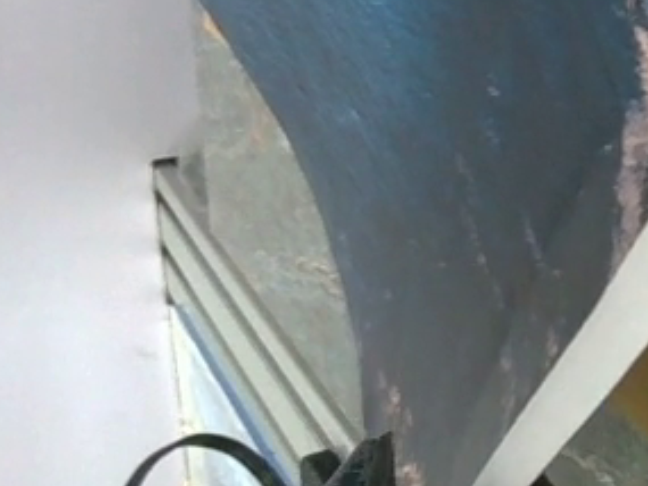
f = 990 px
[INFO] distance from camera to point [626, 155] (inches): 5.4
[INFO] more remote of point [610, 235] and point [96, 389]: point [96, 389]
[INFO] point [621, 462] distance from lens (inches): 6.7
